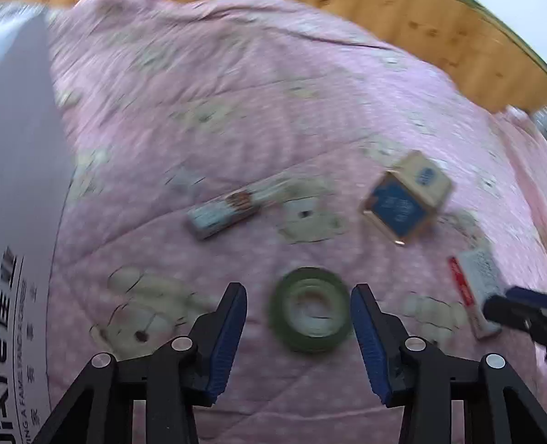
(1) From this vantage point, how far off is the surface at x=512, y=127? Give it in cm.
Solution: 47.9 centimeters
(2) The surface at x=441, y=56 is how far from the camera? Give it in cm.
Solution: 43.6 centimeters
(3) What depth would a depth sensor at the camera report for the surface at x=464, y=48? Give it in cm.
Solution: 40.9 centimeters
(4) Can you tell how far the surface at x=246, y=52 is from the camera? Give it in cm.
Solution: 32.5 centimeters
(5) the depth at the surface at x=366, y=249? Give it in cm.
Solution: 18.5 centimeters
